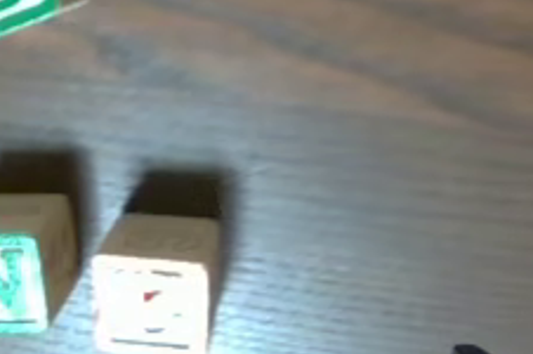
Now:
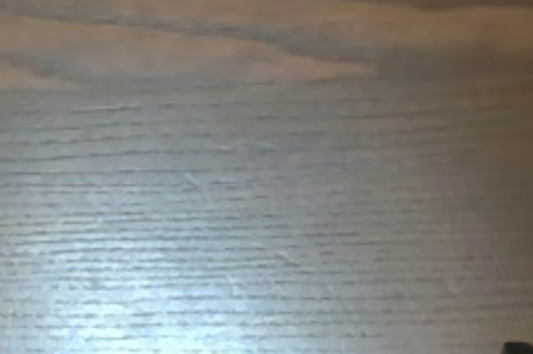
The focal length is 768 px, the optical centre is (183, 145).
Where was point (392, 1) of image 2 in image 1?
out of view
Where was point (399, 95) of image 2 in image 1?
out of view
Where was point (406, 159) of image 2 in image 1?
out of view
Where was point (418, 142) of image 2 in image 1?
out of view
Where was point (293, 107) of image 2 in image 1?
out of view
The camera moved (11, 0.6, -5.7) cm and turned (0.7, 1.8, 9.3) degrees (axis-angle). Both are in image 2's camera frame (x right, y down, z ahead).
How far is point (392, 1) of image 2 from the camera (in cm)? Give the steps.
In image 1: out of view, so can't triangulate
Estimated depth ≈ 24.8 cm
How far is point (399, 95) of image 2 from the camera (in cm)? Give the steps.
In image 1: out of view, so can't triangulate
Estimated depth ≈ 25.6 cm
